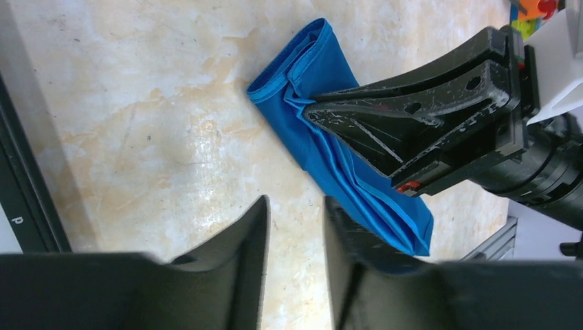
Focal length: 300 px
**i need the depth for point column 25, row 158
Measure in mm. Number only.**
122

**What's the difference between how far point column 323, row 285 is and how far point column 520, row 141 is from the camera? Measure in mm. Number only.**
150

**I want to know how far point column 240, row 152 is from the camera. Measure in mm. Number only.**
210

